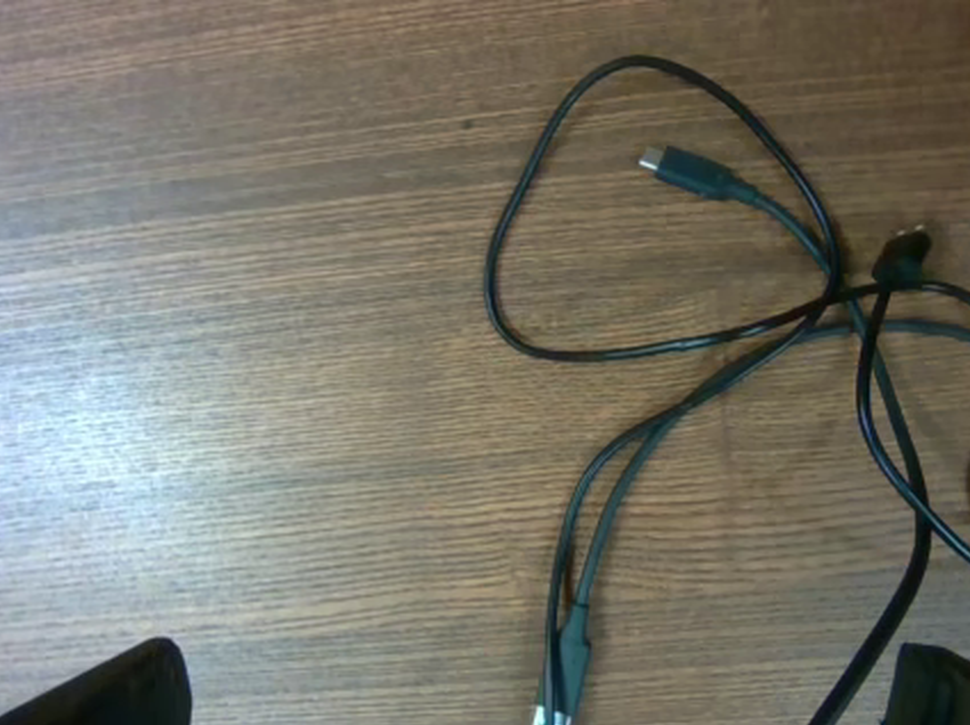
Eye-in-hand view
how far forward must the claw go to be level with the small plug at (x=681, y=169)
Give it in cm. Approx. 19.1 centimetres.
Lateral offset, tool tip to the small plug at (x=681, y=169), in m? Roughly 0.043 metres right for the small plug at (x=681, y=169).
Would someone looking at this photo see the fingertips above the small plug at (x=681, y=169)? No.
